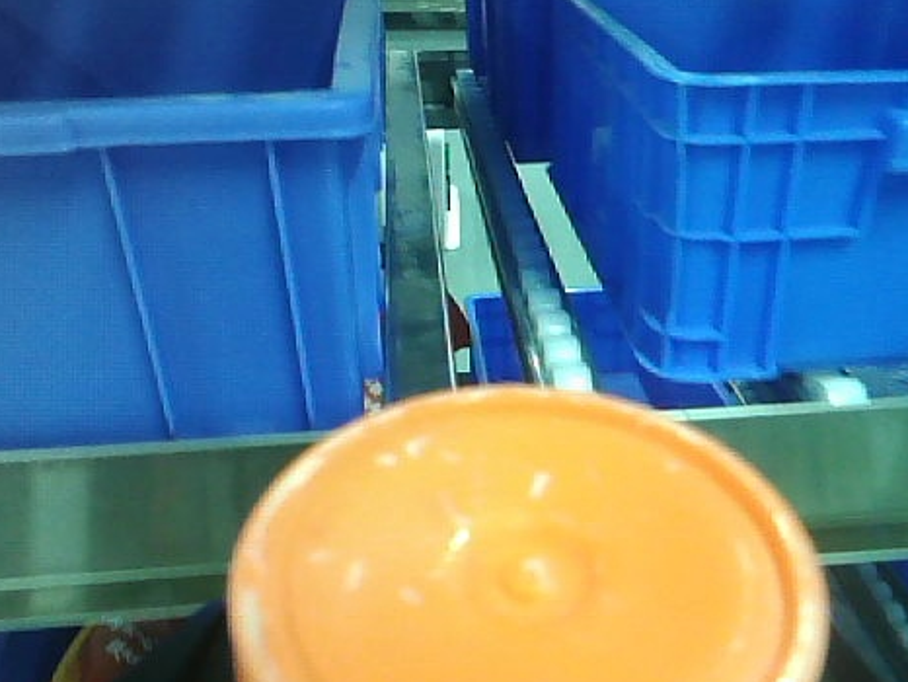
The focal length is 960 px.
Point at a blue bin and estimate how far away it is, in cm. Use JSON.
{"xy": [139, 141], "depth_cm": 37.0}
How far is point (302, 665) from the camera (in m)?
0.08
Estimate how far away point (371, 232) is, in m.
0.43
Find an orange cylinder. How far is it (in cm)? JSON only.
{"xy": [529, 622], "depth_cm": 7.9}
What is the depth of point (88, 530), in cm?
43.4
